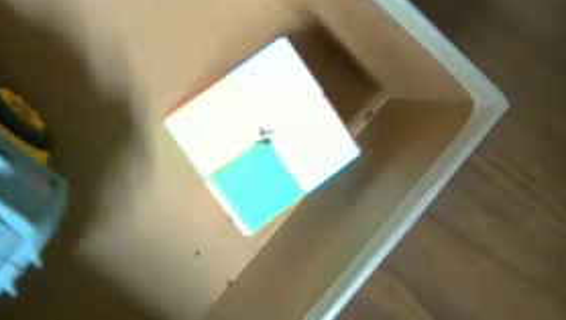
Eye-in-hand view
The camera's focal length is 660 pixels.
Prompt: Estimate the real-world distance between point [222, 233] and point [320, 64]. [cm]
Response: 8.1

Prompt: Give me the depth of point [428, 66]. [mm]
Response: 196

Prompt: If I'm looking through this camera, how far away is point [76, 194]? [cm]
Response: 26.7

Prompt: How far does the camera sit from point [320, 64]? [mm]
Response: 275

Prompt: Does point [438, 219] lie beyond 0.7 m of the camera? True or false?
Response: false

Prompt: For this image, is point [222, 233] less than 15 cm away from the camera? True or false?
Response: false

